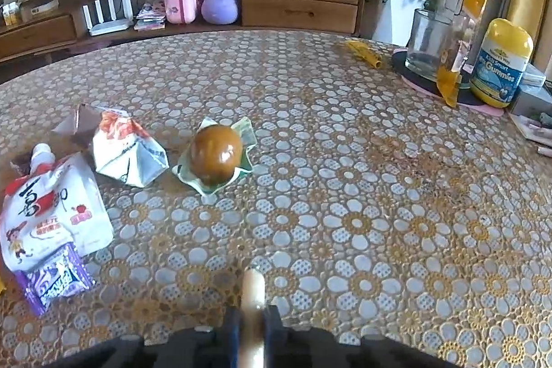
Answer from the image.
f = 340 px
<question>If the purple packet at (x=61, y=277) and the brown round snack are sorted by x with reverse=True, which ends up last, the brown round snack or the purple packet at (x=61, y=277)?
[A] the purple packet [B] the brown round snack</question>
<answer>A</answer>
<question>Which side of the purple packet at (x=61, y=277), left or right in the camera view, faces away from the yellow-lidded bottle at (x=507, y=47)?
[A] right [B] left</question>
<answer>B</answer>
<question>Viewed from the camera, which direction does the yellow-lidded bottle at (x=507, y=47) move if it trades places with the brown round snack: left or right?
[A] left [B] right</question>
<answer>A</answer>
